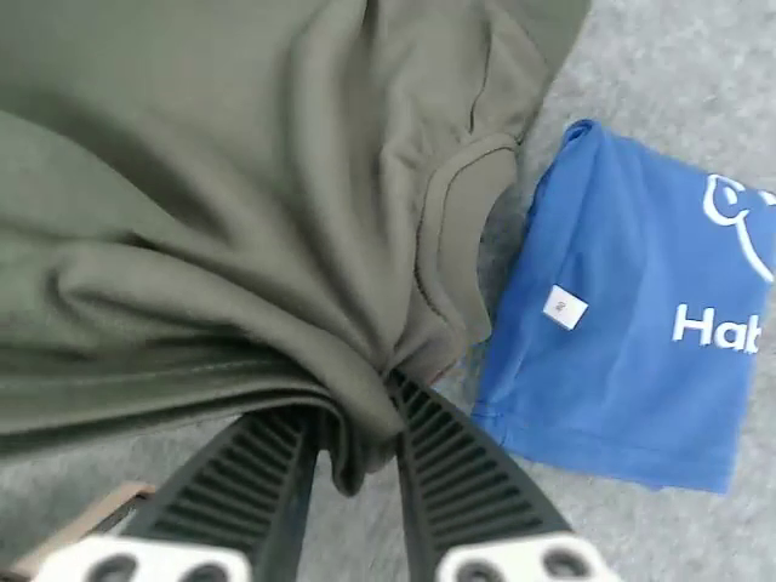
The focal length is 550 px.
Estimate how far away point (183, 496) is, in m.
0.086
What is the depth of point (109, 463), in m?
0.248
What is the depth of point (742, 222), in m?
0.278
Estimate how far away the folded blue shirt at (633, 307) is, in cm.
27.0
